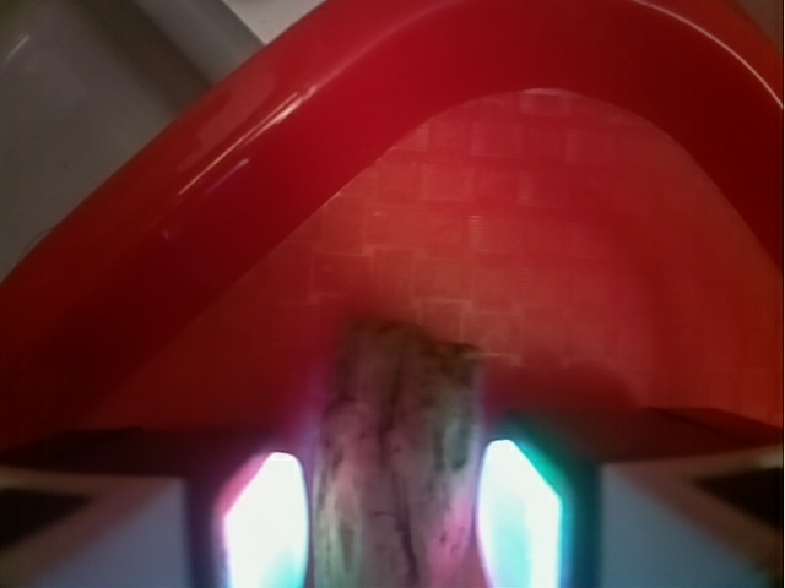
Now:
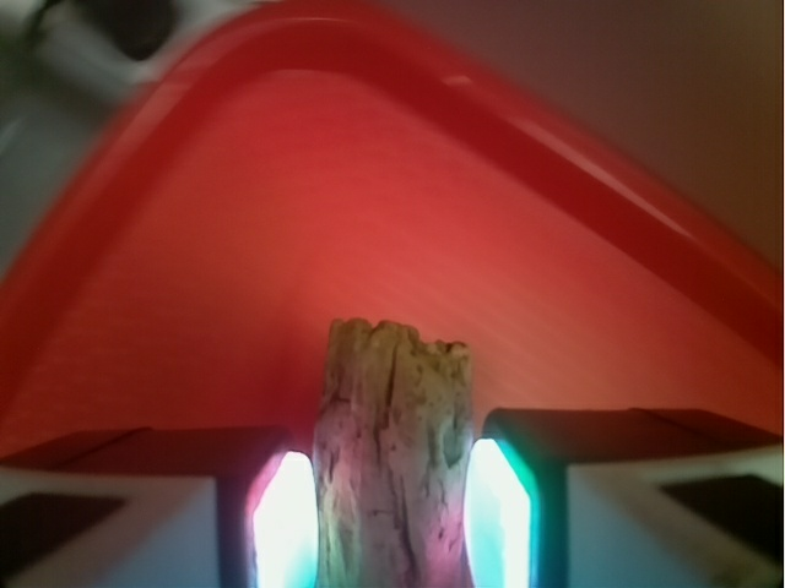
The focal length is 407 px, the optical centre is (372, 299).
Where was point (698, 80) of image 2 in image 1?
out of view
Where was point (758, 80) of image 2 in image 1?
out of view
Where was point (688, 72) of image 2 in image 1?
out of view
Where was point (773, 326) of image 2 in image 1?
out of view
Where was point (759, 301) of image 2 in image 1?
out of view
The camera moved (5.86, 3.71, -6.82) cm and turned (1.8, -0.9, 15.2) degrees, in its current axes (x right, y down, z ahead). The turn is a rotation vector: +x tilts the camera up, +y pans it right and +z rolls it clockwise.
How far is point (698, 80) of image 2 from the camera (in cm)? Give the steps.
Match in image 1: out of view, so can't triangulate
Depth ~ 13.1 cm
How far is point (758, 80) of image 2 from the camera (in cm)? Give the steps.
Match in image 1: out of view, so can't triangulate
Depth ~ 13.1 cm
